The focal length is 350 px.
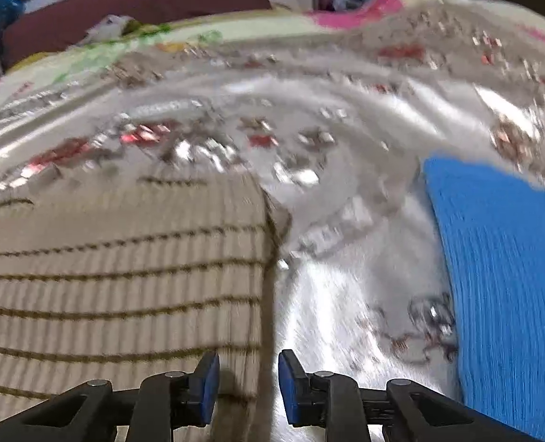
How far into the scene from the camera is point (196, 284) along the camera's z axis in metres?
0.205

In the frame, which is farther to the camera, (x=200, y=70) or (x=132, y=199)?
(x=200, y=70)

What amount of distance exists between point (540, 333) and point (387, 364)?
0.093 meters

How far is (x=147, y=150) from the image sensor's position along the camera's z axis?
0.374 m

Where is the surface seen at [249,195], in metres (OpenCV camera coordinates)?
(-0.018, -0.020, 0.276)

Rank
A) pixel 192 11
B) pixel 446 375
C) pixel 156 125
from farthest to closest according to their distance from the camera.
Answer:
pixel 192 11 → pixel 156 125 → pixel 446 375

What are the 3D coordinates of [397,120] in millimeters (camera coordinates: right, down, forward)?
(149, -123, 393)

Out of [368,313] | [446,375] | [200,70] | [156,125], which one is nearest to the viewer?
[446,375]

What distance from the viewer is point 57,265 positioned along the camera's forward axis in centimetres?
21.6

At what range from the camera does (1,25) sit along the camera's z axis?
1471 mm

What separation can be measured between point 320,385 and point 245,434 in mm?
80

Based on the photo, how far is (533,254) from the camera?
0.610 ft

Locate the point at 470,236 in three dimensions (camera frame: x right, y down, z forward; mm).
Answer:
(136, 6, 215)

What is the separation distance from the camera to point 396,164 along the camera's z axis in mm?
313

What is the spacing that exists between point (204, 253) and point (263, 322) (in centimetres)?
6.1

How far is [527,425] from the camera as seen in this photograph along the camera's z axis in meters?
0.114

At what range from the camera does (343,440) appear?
0.058m

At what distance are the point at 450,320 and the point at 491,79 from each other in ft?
1.343

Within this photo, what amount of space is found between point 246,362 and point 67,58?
118.6 cm

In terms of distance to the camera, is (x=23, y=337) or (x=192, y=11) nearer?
(x=23, y=337)

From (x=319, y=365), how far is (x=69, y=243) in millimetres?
200

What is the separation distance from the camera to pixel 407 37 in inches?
23.81

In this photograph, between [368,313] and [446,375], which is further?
[368,313]
